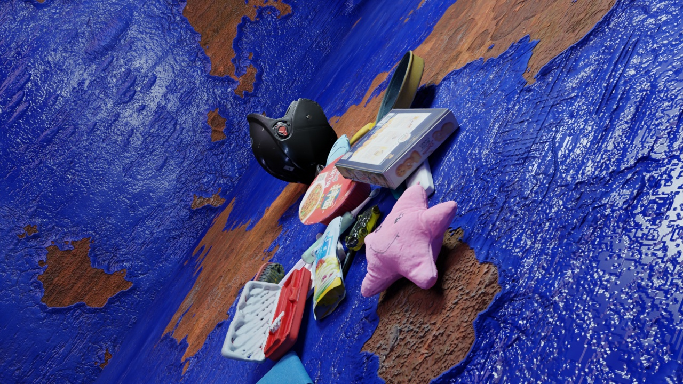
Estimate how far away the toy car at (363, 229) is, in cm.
90.2
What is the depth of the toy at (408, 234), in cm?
70.8
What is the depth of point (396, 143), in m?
0.908
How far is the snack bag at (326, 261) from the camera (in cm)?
89.6
